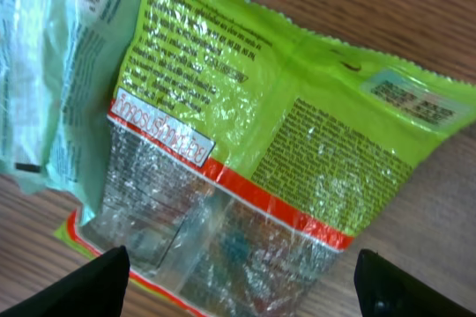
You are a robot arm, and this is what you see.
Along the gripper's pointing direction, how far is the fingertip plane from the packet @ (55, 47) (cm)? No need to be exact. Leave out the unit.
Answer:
5
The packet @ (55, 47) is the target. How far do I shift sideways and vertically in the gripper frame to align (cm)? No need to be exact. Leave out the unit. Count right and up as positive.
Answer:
[-7, 6]
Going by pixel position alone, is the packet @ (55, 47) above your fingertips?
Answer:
yes
